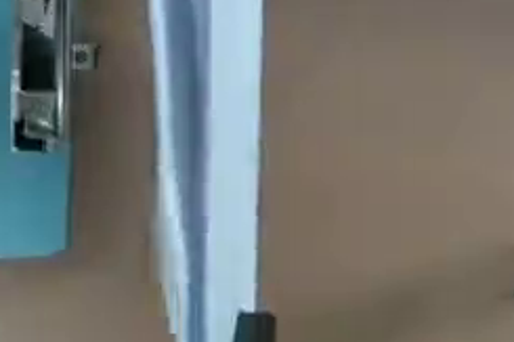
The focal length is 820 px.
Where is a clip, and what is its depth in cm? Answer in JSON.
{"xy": [36, 55], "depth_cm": 39.7}
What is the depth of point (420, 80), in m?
0.47
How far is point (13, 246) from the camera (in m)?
0.43
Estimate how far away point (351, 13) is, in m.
0.44
